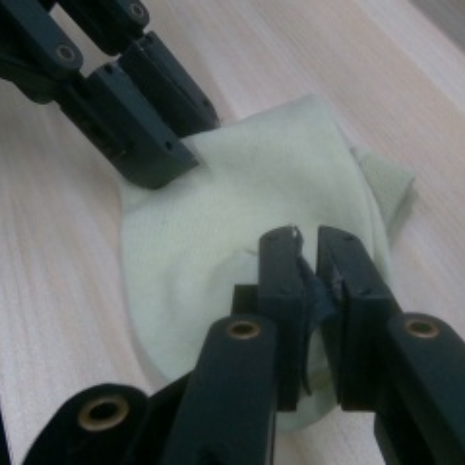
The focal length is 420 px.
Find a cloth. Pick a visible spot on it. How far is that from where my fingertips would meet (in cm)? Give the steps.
Where the fingertips would meet: at (299, 256), depth ~ 11.2 cm
Cloth: at (279, 177), depth ~ 12.6 cm
Ahead = object depth - fingertip depth = 12.6 - 11.2 = 1.4 cm
Right of the fingertips ~ -0.5 cm
Down from the fingertips ~ -2.3 cm
Total distance = sqrt(ahead**2 + right**2 + down**2) = sqrt(1.4**2 + (-0.5)**2 + (-2.3)**2) = 2.7 cm
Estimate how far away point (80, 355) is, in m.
0.130
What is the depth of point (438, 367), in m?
0.055
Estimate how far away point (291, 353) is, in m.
0.069
